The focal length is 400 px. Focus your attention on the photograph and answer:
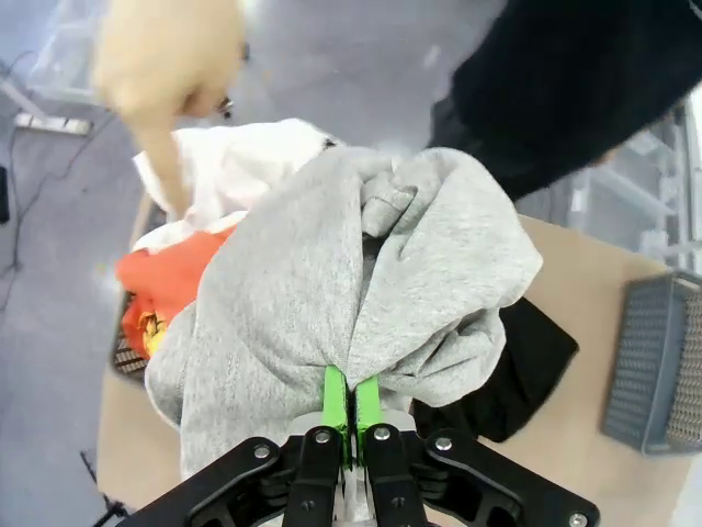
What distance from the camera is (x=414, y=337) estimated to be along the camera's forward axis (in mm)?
135

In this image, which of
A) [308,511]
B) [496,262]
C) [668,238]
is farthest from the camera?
[668,238]

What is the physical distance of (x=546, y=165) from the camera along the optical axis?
2.227 feet

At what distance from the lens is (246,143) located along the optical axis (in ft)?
1.385

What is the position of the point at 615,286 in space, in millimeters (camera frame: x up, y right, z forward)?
(-39, 472, 593)

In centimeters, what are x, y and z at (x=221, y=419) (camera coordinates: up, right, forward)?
(-6.0, -5.0, 14.0)

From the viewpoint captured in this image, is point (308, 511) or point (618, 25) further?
point (618, 25)

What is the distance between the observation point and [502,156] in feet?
2.336

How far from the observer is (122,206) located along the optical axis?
137.8 centimetres

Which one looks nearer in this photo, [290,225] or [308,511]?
[308,511]

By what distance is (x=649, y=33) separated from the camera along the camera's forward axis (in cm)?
31.9

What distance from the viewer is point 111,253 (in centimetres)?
135.1

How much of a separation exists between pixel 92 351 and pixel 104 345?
2.61 inches

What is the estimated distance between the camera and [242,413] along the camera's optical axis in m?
0.141

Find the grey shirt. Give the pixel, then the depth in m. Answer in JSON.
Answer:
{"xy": [318, 284], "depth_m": 0.147}

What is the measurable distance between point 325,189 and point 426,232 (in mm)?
48

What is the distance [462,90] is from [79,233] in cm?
148.1

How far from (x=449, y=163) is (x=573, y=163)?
2.085 ft
